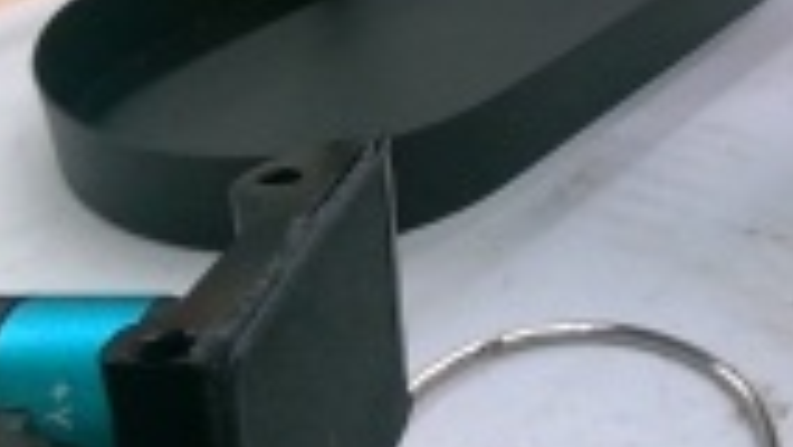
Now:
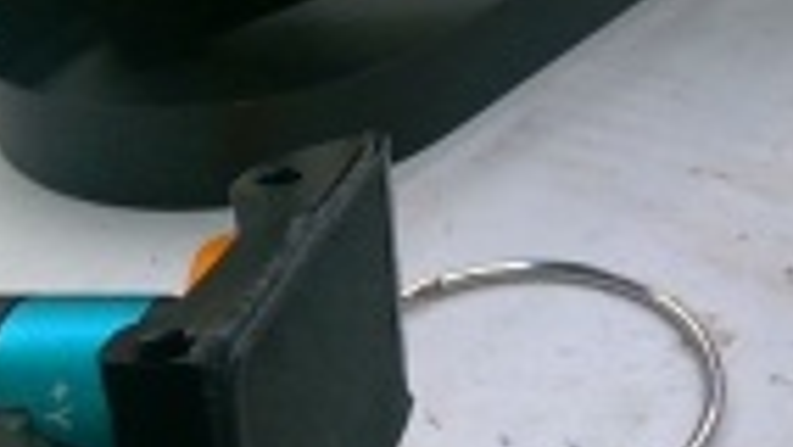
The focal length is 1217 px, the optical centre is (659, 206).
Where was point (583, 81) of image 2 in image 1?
[639, 132]
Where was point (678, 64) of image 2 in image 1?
[733, 117]
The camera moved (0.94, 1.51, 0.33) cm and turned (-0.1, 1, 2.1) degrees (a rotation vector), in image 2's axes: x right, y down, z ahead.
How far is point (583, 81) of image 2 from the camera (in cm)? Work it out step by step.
In image 1: (639, 132)
Lens distortion: small
Corrected for the turn = (639, 132) rotated by (0.1, -1, -2.1) degrees = (615, 131)
Shift in y = 131 - 81 = 50 px
Pixels from centre = 131 - 206 = -75 px
Depth = (focal length * move down - pixels from centre * move ahead) / shift = (1217 * 1.51 - (-75) * 0.33) / 50 = (1837.67 - (-24.75)) / 50 = 1862.42 / 50 = 37.2 cm
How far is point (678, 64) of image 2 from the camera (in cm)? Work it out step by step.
In image 1: (733, 117)
Lens distortion: small
Corrected for the turn = (733, 117) rotated by (0.1, -1, -2.1) degrees = (708, 113)
Shift in y = 113 - 64 = 49 px
Pixels from centre = 113 - 206 = -93 px
Depth = (focal length * move down - pixels from centre * move ahead) / shift = (1217 * 1.51 - (-93) * 0.33) / 49 = (1837.67 - (-30.69)) / 49 = 1868.36 / 49 = 38.1 cm
